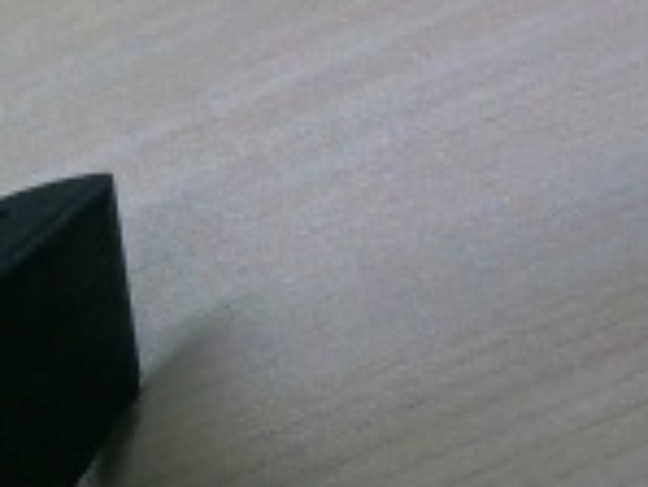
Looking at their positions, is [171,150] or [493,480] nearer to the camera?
[493,480]

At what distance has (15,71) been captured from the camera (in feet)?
0.579

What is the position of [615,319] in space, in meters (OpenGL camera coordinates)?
(0.044, -0.012, -0.139)

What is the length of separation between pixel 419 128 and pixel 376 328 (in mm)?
35

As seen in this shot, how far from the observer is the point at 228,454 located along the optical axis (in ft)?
0.465

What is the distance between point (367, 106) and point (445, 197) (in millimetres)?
22

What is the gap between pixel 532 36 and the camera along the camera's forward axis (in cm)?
16.1

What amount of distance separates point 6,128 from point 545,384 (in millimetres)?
101

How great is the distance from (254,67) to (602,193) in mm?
65

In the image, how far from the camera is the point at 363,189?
15.5 centimetres

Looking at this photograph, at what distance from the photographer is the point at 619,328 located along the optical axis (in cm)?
13.8

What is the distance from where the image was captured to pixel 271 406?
0.470 feet

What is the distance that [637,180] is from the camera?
0.146 meters

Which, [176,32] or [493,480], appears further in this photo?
[176,32]

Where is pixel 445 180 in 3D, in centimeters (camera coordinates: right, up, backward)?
(2.0, 1.0, -15.3)

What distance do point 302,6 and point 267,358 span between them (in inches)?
2.58

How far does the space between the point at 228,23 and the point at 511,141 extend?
0.185 ft

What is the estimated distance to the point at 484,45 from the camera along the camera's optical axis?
16.2cm

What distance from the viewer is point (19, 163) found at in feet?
0.551

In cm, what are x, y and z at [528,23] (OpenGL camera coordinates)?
(3.6, 3.9, -16.2)
